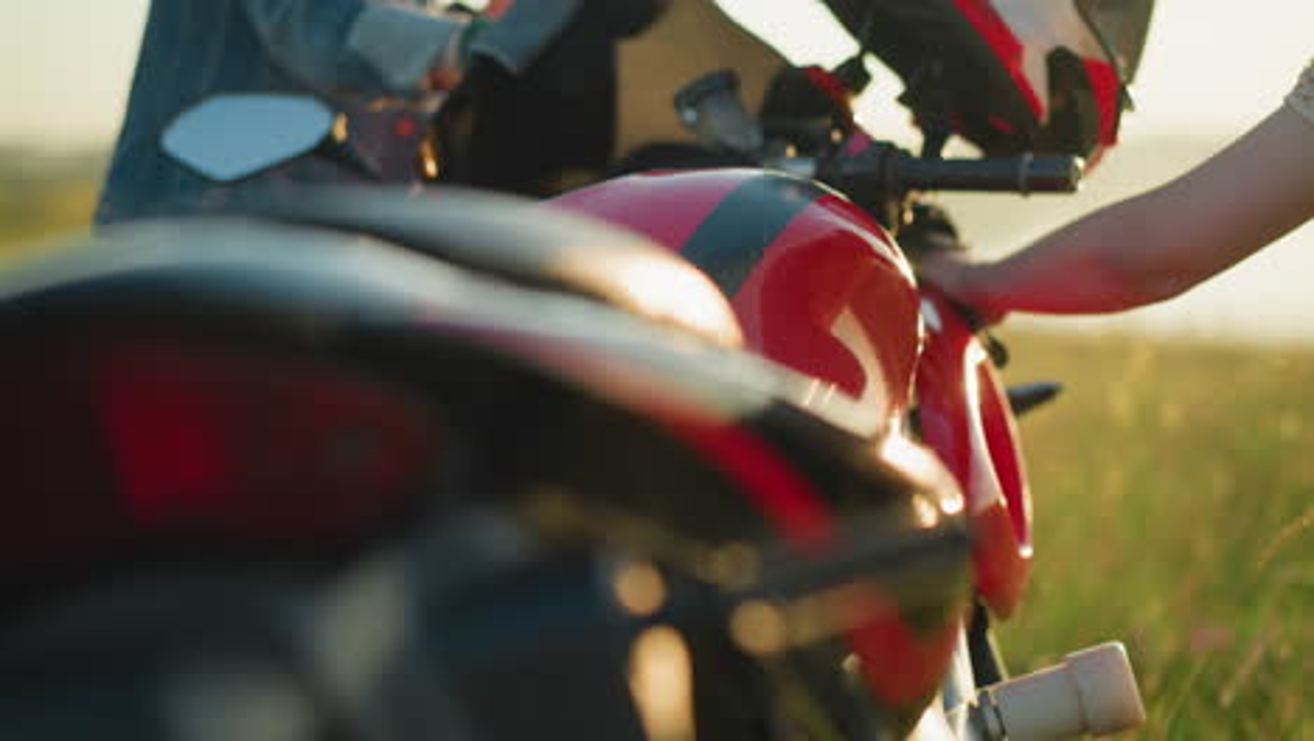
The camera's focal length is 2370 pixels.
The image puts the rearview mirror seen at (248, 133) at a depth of 1.7 m.
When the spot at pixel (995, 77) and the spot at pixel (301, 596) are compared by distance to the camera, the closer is the spot at pixel (301, 596).
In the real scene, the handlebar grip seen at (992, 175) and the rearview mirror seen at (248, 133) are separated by 0.5 m, point to point.
